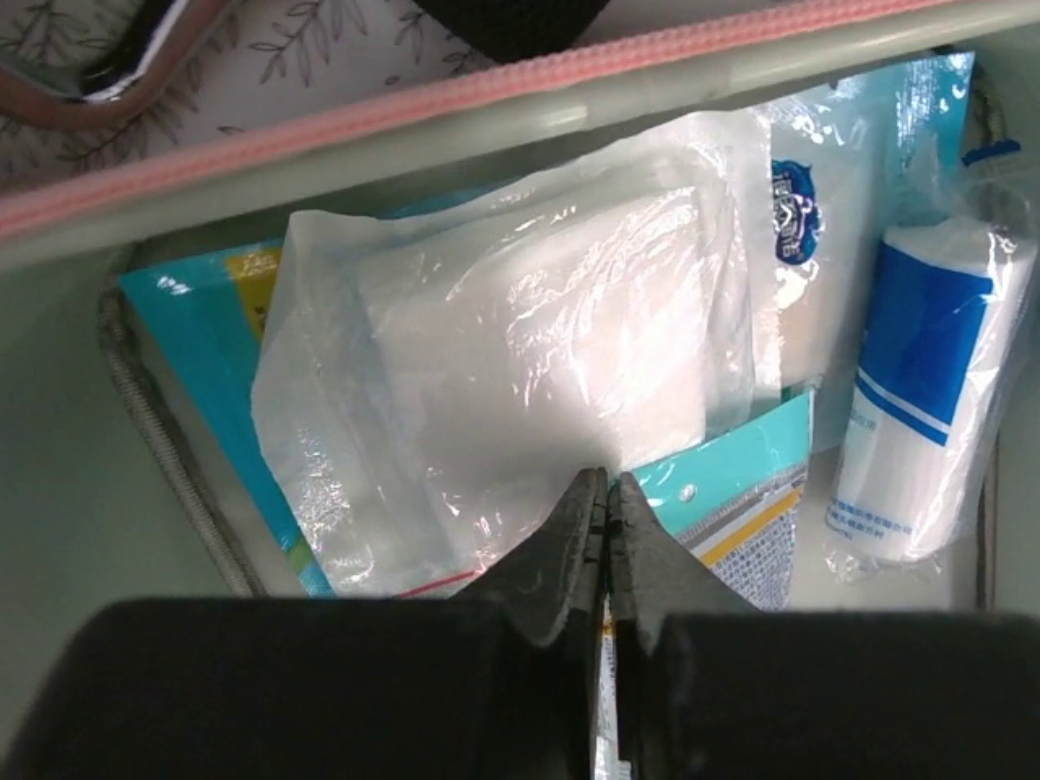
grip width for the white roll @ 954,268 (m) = 0.029
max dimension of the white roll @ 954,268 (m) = 0.084
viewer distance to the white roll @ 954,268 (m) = 0.145
